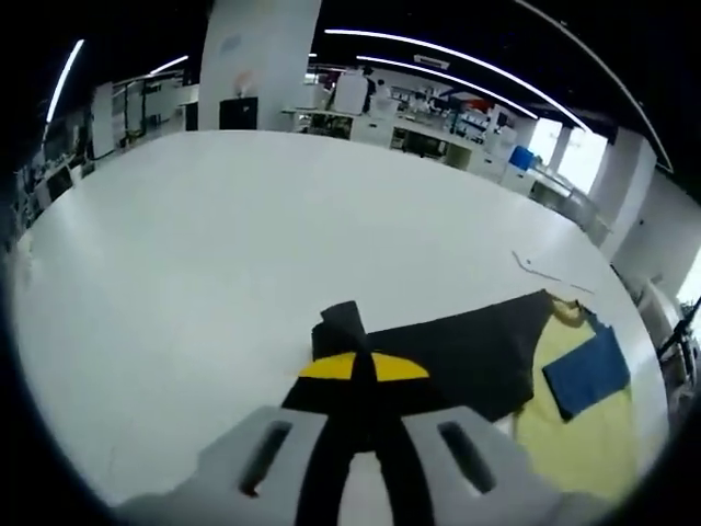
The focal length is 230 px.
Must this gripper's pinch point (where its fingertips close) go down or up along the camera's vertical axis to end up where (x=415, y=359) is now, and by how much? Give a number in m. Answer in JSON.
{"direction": "down", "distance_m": 0.043}

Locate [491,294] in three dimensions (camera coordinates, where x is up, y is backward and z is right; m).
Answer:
(-0.050, -0.289, 0.186)

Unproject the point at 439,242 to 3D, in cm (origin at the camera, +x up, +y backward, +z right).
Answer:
(2.6, -36.7, 13.1)

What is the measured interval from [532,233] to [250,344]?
26.67 inches

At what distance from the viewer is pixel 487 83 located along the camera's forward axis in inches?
163.00

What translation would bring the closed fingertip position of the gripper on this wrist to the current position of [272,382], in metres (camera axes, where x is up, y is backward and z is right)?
(-0.051, -0.035, -0.070)

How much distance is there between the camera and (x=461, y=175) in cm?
76.7

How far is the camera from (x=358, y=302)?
244mm

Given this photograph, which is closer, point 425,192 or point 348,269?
point 348,269

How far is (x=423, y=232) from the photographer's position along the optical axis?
383 mm

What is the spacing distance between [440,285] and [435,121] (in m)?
3.539

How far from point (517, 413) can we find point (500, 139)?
8.355 ft

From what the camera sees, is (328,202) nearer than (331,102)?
Yes

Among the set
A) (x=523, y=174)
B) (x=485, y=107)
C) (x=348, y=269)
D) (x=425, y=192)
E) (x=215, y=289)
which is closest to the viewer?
(x=215, y=289)

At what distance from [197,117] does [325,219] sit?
2.894 metres

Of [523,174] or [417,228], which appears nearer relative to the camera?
[417,228]

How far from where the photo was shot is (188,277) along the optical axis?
21.9cm

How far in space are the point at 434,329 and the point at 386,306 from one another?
0.058m

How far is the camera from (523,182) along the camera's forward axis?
6.278 feet

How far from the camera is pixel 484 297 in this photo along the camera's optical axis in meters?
0.282

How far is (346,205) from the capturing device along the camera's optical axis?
0.410 meters

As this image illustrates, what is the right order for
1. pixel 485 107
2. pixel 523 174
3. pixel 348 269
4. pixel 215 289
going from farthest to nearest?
1. pixel 485 107
2. pixel 523 174
3. pixel 348 269
4. pixel 215 289

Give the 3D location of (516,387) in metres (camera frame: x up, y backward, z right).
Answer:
(-0.133, -0.170, 0.161)

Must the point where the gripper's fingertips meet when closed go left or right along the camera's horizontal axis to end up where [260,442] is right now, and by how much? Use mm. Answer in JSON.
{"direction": "left", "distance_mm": 25}

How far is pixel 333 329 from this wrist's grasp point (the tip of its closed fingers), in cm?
2.4

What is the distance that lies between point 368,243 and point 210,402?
10.89 inches

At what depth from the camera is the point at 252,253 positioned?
10.70 inches
